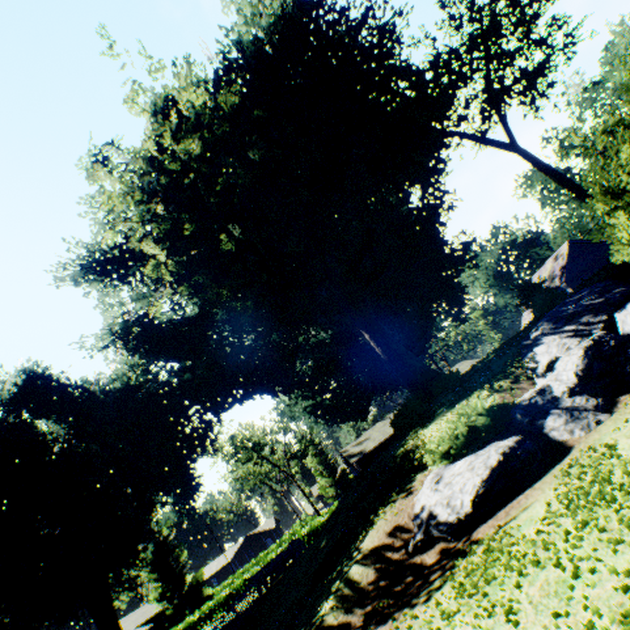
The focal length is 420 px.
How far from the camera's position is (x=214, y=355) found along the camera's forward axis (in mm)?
27583

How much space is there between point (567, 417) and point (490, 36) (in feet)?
65.3

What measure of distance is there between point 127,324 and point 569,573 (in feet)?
95.3

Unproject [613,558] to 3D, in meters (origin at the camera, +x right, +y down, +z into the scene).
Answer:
(3.83, 3.15, 5.30)

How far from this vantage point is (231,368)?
93.2ft

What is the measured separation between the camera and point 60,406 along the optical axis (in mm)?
30458

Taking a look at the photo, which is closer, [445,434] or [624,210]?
[624,210]

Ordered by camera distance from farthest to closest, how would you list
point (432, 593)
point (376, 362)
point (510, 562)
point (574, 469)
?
point (376, 362) → point (574, 469) → point (432, 593) → point (510, 562)

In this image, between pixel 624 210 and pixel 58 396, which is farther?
pixel 58 396

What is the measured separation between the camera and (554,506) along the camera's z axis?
26.5 feet

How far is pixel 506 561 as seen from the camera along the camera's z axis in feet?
23.6

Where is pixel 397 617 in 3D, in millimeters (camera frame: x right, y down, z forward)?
(1667, 6176, 8172)

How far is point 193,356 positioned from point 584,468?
24703mm

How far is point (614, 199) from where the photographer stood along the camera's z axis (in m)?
10.5

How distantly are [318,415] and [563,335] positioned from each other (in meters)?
31.7

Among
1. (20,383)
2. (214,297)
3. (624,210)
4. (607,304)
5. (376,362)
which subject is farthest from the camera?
(376,362)

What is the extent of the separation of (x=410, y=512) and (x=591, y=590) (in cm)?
767

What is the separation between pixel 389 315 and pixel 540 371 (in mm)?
25760

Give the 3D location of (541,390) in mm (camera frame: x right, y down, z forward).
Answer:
(6948, 2394, 12968)

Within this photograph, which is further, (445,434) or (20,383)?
(20,383)

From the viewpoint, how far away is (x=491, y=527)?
9340 mm

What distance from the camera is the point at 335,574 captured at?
12524mm

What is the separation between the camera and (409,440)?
18686 mm
